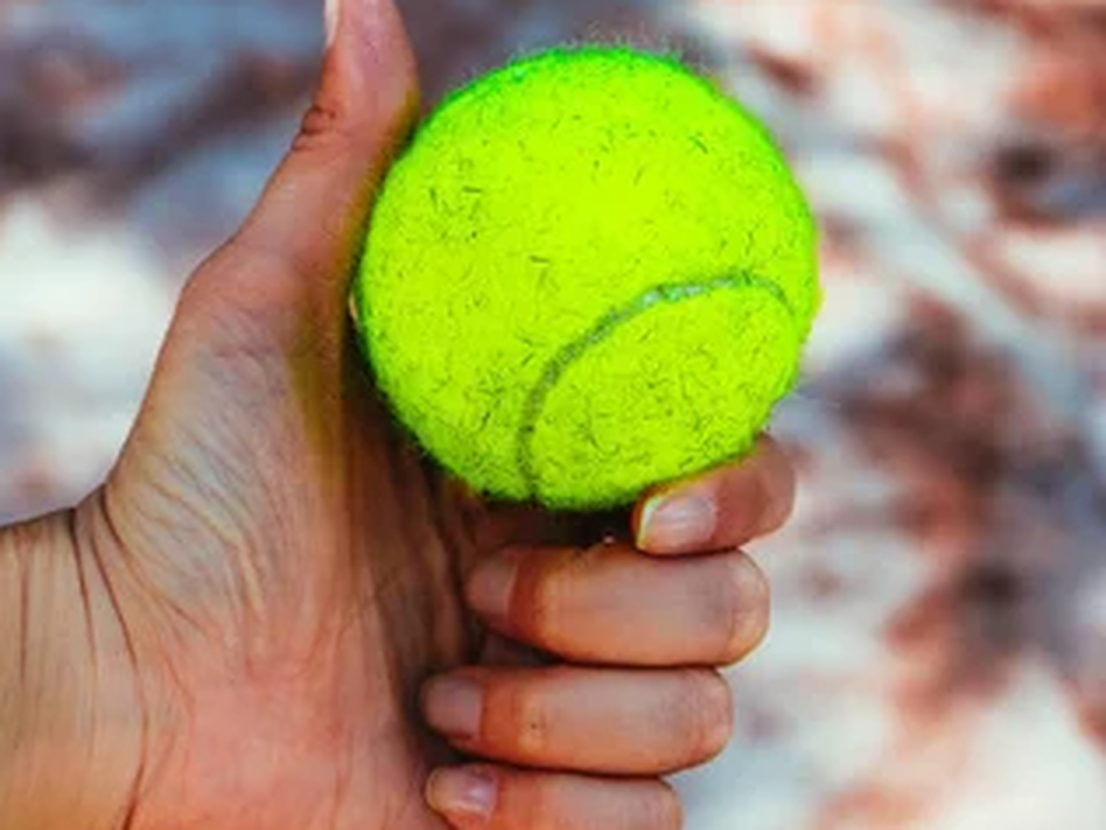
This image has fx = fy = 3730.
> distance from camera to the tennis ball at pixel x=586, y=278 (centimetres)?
53.0cm
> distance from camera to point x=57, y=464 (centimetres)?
62.5cm
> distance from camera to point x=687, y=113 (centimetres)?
54.2cm
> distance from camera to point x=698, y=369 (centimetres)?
53.9cm
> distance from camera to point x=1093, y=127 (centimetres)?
68.6cm
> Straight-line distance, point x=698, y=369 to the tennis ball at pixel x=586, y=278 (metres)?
0.023m
